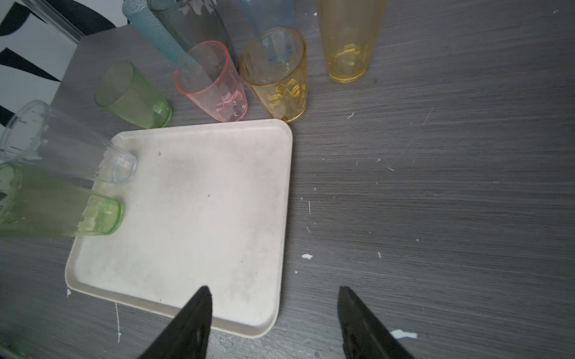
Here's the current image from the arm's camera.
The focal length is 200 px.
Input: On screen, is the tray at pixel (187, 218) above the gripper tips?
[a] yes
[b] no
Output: [a]
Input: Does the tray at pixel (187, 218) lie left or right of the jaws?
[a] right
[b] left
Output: [b]
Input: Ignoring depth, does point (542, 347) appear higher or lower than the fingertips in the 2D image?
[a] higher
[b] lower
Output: [b]
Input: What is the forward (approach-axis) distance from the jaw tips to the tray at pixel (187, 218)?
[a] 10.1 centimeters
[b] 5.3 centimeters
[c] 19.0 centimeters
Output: [c]
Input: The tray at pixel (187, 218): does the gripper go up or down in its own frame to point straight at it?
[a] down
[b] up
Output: [a]
